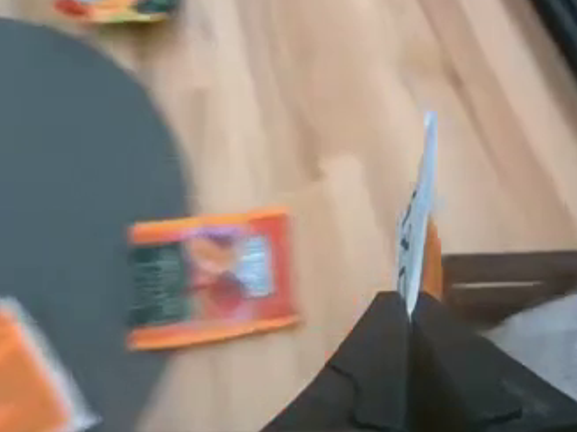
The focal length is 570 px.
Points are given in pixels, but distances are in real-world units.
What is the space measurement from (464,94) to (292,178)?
0.112 metres

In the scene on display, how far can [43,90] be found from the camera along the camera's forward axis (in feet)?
1.160

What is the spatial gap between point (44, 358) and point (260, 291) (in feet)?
0.327

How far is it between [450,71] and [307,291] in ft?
0.526

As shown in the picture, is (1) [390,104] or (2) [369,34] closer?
(1) [390,104]

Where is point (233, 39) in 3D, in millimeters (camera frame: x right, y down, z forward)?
(-33, -110, 362)

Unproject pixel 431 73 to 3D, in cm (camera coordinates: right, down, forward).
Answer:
(8.5, -8.4, 33.2)

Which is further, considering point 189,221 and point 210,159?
point 210,159

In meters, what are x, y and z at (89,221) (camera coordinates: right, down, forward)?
(-0.101, 0.003, 0.304)

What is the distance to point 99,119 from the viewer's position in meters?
0.338

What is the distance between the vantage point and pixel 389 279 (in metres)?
0.271

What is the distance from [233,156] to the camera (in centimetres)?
31.8

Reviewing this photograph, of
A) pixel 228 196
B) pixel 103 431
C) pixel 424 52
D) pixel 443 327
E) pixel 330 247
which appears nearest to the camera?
pixel 443 327

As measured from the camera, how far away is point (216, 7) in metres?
0.378

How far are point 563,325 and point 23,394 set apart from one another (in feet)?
0.734

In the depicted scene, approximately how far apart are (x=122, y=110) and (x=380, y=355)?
0.296m

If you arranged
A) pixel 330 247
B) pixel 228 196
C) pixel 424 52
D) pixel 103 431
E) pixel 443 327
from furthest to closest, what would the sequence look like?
pixel 424 52 > pixel 228 196 > pixel 330 247 > pixel 103 431 > pixel 443 327

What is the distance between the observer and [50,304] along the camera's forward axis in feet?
0.929

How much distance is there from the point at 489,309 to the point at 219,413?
0.123m

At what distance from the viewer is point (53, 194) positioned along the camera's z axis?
0.315m

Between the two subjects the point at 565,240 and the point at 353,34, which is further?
the point at 353,34

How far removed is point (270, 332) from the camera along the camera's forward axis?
265mm

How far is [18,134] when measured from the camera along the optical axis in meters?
0.339
